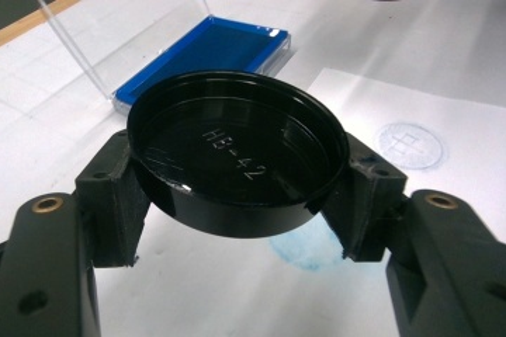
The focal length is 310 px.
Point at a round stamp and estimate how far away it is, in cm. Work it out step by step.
Location: (411, 148)
Edges: (377, 146), (443, 146)
Apparent size = 443 - 377 = 66 px
True size ≈ 3.9 cm
Depth = focal length · true size / apparent size = 310 · 3.9 / 66 = 18.3 cm
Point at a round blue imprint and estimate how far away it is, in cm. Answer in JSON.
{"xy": [307, 247], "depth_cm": 15.8}
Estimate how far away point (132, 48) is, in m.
0.310
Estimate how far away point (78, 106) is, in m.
0.260
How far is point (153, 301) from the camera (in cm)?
15.0
